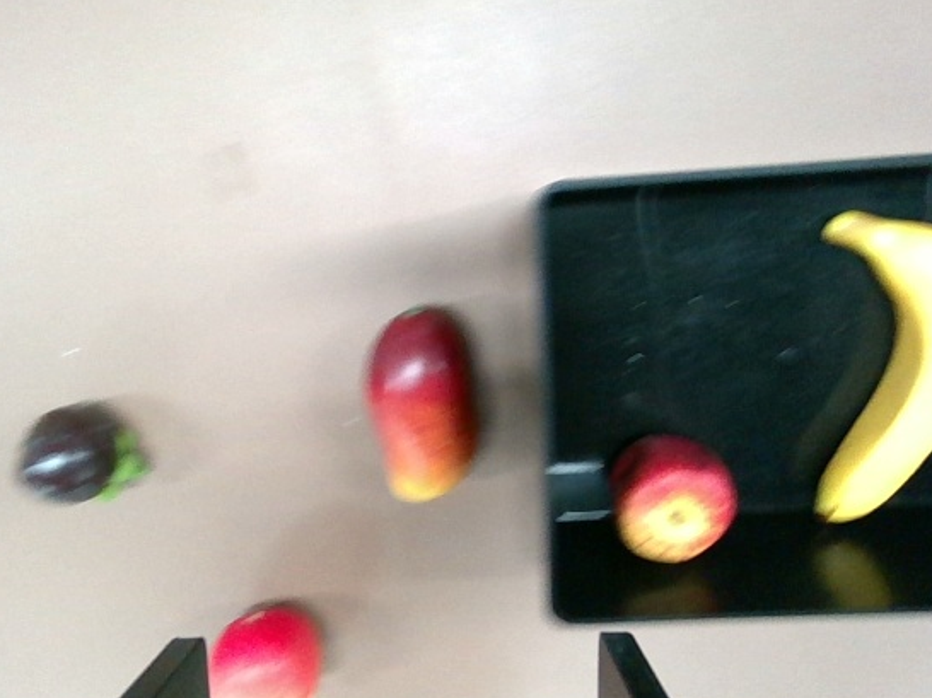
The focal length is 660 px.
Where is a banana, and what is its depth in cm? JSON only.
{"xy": [931, 277], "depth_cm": 34.5}
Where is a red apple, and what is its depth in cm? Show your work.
Location: (673, 487)
Edge pixels: (674, 436), (674, 562)
Span in pixels = 562 − 436 = 126 px
Real span ≈ 7.6 cm
Distance from the camera = focal length × real span ÷ span in pixels = 660 × 7.6 ÷ 126 = 39.8 cm
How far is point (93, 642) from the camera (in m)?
0.52
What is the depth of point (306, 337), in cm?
41.9
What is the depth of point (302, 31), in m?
0.36
